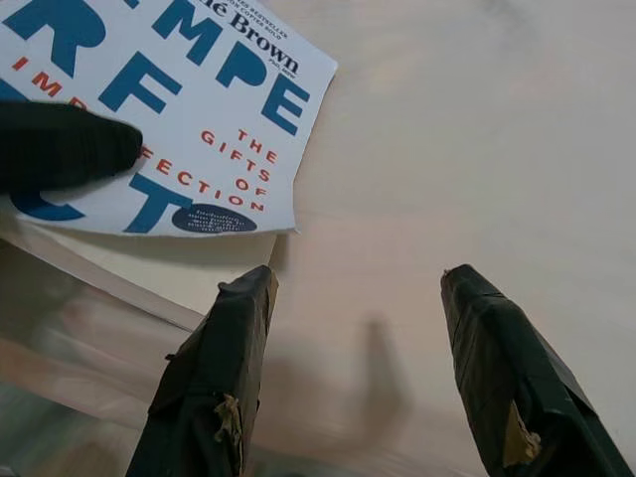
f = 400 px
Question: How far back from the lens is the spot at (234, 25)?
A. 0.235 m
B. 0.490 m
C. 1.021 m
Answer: A. 0.235 m

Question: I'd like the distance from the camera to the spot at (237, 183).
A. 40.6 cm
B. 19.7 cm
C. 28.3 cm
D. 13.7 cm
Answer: B. 19.7 cm

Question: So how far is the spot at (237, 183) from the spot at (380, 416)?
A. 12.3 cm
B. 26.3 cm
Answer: A. 12.3 cm

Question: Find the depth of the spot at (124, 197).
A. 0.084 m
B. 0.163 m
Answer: B. 0.163 m

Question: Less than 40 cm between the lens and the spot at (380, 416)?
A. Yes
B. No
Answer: A. Yes

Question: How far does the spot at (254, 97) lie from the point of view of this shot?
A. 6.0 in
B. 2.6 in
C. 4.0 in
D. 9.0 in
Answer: D. 9.0 in

